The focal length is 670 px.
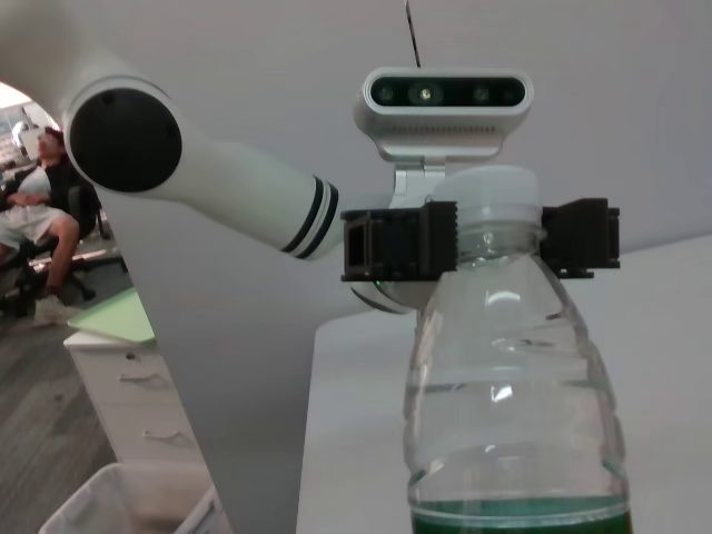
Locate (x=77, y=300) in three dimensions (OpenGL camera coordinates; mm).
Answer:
(-1566, -179, -3718)

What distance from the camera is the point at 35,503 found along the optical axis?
81.80 inches

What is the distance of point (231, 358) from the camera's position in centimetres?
88.4

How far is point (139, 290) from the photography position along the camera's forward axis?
84.6 cm

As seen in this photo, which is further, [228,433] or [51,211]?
[51,211]

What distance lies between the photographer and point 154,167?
1.259 ft

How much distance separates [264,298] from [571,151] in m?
0.41

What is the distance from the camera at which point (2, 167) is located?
459.5 centimetres

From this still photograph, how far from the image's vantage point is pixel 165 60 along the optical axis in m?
0.76

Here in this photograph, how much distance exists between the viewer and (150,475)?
1730 mm

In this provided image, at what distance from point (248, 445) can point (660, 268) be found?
22.76 inches

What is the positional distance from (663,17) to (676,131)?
0.430 feet

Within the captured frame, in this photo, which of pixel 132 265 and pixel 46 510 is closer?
pixel 132 265

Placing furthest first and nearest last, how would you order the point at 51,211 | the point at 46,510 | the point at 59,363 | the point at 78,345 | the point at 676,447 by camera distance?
the point at 51,211
the point at 59,363
the point at 46,510
the point at 78,345
the point at 676,447

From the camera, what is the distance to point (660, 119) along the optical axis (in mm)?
791

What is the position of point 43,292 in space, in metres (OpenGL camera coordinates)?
(-1.766, -0.132, -3.759)

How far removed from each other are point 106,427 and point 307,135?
1.26 m

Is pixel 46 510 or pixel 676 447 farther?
pixel 46 510

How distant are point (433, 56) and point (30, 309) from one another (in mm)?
3587

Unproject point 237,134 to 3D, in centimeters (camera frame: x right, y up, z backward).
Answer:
(-14.6, 15.6, -78.3)

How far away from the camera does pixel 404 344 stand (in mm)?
750

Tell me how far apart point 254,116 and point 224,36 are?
0.297 feet

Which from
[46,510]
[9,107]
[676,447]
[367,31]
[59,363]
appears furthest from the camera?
[9,107]
